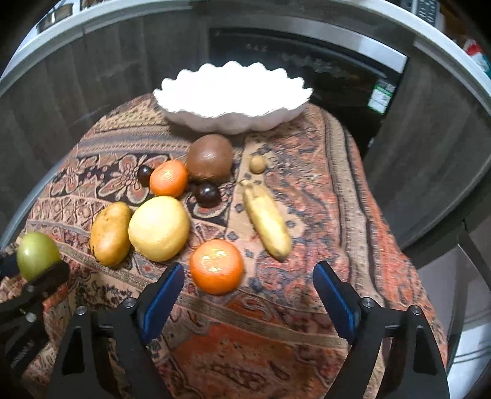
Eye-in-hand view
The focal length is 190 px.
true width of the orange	4.5 cm
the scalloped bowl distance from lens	23.0 cm
